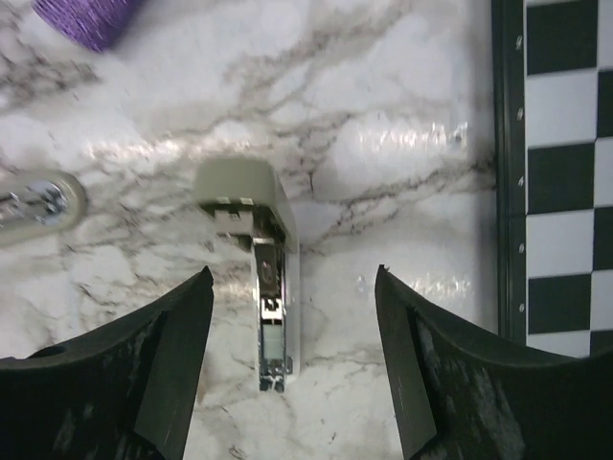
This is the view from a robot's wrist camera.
Which would the camera see as farther away: point x=226, y=392 or point x=64, y=65?
(A) point x=64, y=65
(B) point x=226, y=392
(B) point x=226, y=392
Is point x=107, y=256 less than 0.45 metres away from where the picture was taken?
(A) No
(B) Yes
(B) Yes
Which is the closer of the two, point x=219, y=54 or point x=168, y=383?
(A) point x=219, y=54
(B) point x=168, y=383
(B) point x=168, y=383
Would you say point x=374, y=130 sits under 0.5 metres away from the camera?
(A) Yes
(B) No
(A) Yes
Say the depth of point x=574, y=80.
(A) 0.19 metres
(B) 0.38 metres
(C) 0.27 metres
(D) 0.14 metres
(A) 0.19 metres
Measure the straight-line distance from point x=168, y=383 to point x=64, y=65.
(A) 0.21 metres
(B) 0.37 metres
(C) 0.64 metres
(A) 0.21 metres
